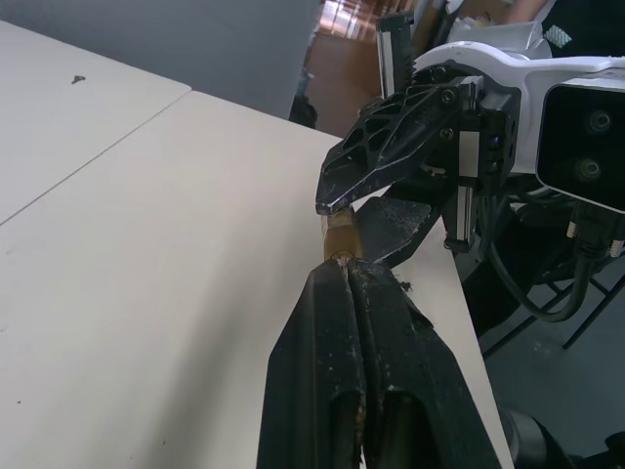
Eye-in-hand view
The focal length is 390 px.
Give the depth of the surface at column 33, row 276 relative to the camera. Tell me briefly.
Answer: Roughly 24.5 cm.
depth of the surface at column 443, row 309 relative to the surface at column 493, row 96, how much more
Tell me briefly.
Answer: It's 19.5 cm deeper.
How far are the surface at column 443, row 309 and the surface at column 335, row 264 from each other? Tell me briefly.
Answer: Around 28.2 cm, point to point.
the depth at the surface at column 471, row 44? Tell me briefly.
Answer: The camera is 15.3 cm from the surface at column 471, row 44.
